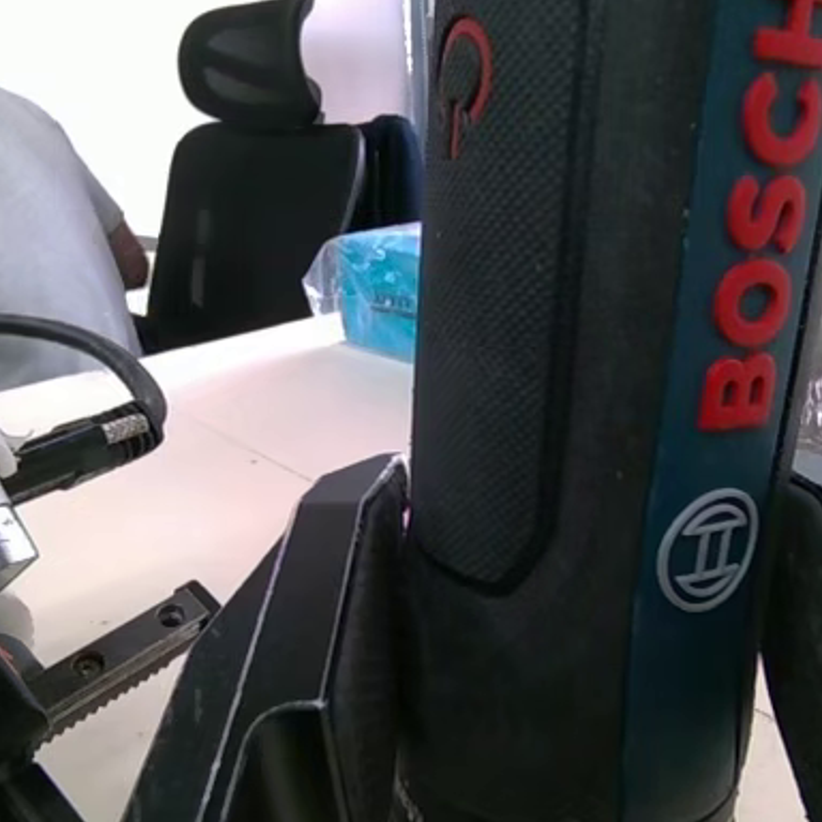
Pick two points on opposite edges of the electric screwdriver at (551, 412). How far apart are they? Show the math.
Actual span ≈ 3.2 cm
Opposite edges: (415, 402), (793, 431)
Span in the image = √((793 − 415)² + (431 − 402)²) = 379 px
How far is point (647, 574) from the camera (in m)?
0.07
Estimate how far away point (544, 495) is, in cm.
6.7
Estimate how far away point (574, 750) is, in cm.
7.4
